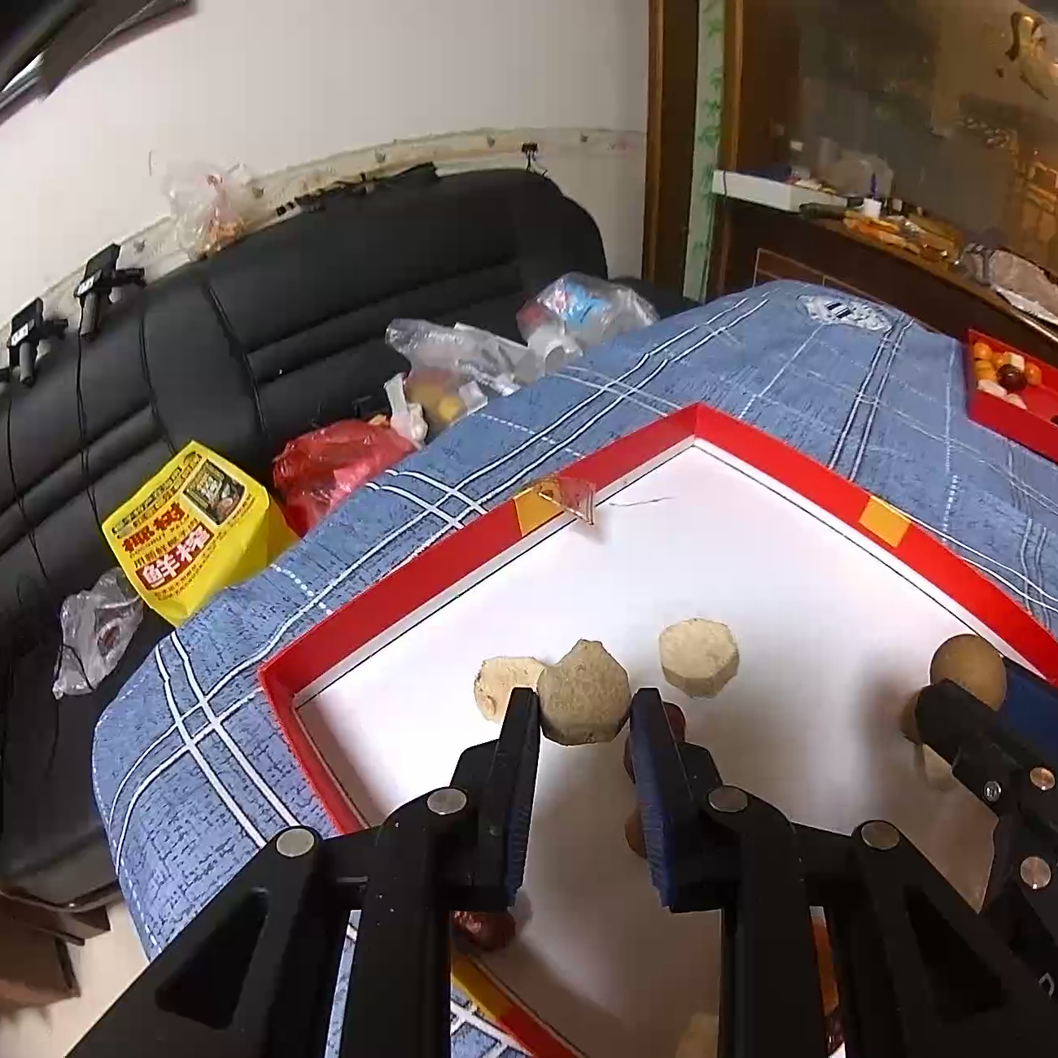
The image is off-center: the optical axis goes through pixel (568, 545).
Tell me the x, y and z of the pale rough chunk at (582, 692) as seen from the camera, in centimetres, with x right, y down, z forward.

(0.2, 2.7, 11.6)

